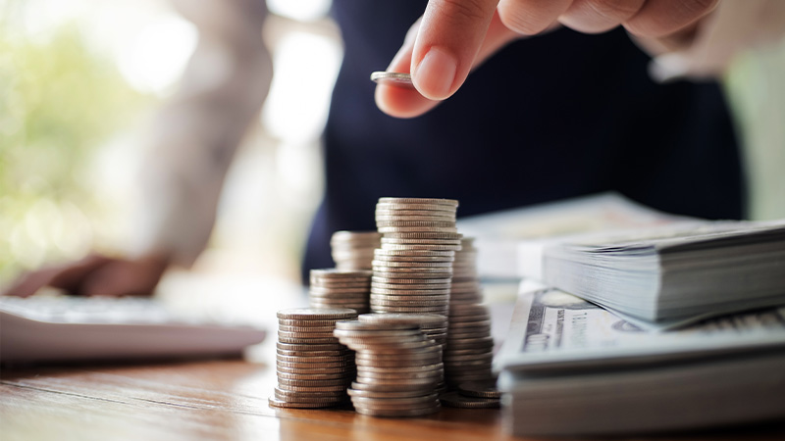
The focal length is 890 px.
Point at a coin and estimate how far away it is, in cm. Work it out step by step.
Position in the image: (418, 201)
Endpoints: (379, 200), (457, 202)
Size in the image = sqrt((457 - 379)^2 + (202 - 200)^2) = 78 px
True size ≈ 2.5 cm
Depth = focal length * true size / size in the image = 890 * 2.5 / 78 = 28.5 cm
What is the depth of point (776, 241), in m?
0.229
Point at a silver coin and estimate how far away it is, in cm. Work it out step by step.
Position in the image: (316, 314)
Endpoints: (277, 314), (356, 314)
Size in the image = 356 - 277 = 79 px
True size ≈ 2.3 cm
Depth = focal length * true size / size in the image = 890 * 2.3 / 79 = 25.9 cm
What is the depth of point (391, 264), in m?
0.274
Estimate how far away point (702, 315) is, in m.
0.228
